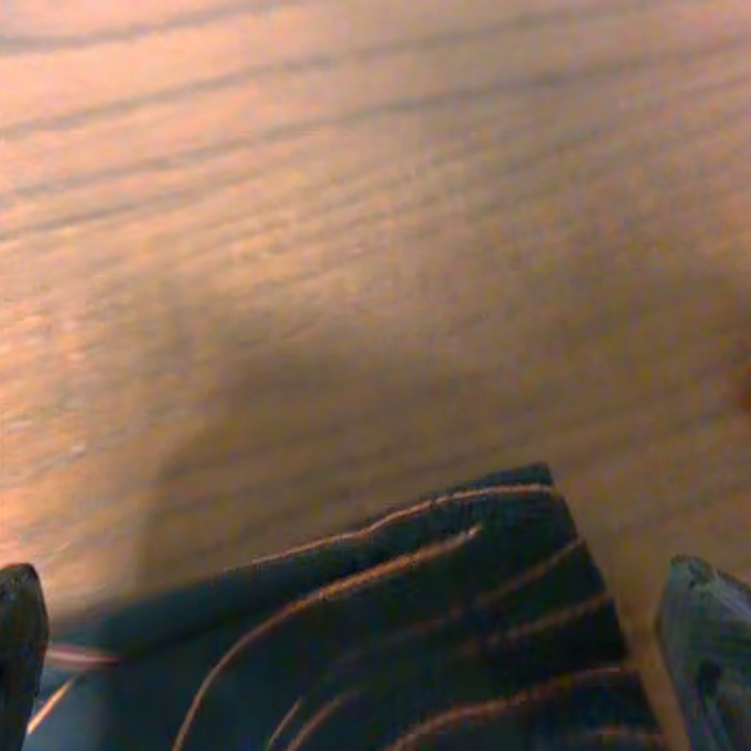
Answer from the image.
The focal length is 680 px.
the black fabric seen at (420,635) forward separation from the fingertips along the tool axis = 1.1cm
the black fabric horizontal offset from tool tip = 1.2cm right
